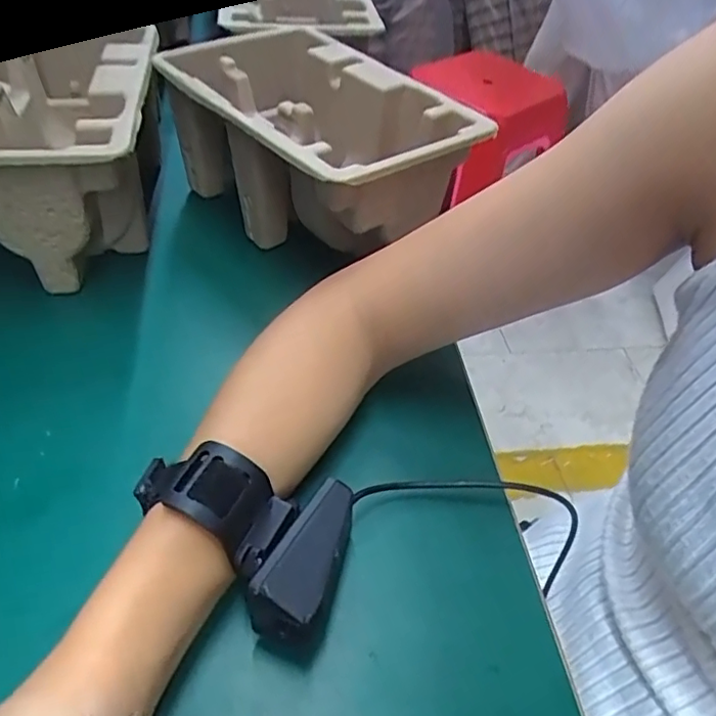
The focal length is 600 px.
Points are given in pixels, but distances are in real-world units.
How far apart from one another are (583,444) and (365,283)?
1.046m

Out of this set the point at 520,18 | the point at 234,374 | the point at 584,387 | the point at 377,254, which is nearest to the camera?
the point at 234,374

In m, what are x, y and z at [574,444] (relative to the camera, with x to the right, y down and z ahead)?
(0.452, 0.181, 1.250)

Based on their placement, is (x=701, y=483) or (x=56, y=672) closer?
(x=56, y=672)

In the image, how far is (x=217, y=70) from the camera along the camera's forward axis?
46.0 centimetres

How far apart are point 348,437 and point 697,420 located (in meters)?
0.171

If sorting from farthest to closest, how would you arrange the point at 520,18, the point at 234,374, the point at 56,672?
the point at 520,18 → the point at 234,374 → the point at 56,672

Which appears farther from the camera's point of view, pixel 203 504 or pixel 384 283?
pixel 384 283

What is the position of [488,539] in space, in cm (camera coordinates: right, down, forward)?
(6.9, 9.6, 31.7)

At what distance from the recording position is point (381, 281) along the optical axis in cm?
33.6

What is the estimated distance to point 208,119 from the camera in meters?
0.420

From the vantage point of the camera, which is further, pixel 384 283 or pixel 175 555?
pixel 384 283

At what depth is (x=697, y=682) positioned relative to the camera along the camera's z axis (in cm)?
28.9

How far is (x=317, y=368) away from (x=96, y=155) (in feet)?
0.558

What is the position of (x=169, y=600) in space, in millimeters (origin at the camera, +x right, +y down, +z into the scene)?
(-72, 93, 229)

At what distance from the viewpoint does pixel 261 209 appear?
44.5cm

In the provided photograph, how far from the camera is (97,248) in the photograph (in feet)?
1.392

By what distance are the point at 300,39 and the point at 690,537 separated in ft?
1.514

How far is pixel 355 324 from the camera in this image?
0.326 m

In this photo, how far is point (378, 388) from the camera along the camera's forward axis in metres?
0.354

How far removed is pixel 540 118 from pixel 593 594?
3.755 ft

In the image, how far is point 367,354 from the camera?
0.327 metres

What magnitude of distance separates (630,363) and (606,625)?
1.072 m
